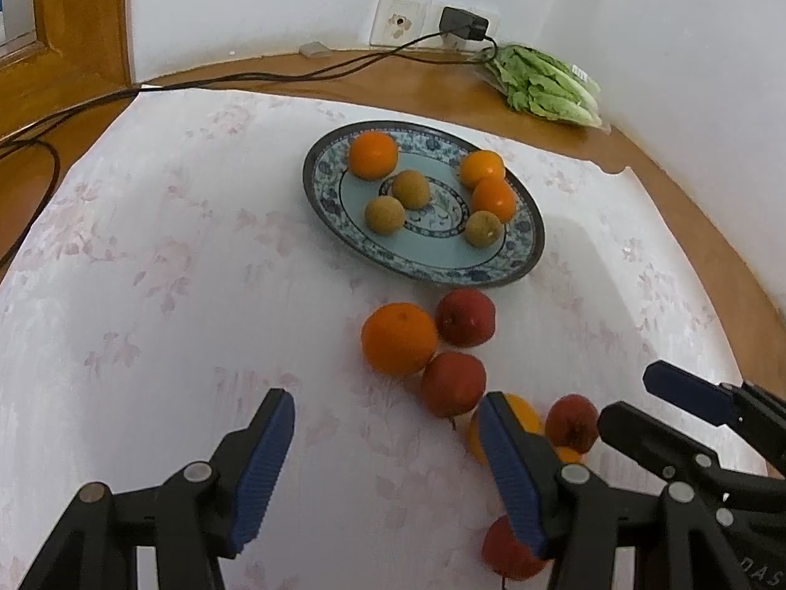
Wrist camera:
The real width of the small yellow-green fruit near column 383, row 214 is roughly 0.024 meters.
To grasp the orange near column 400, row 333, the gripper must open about 0.035 meters.
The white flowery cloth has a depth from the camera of 0.188 meters.
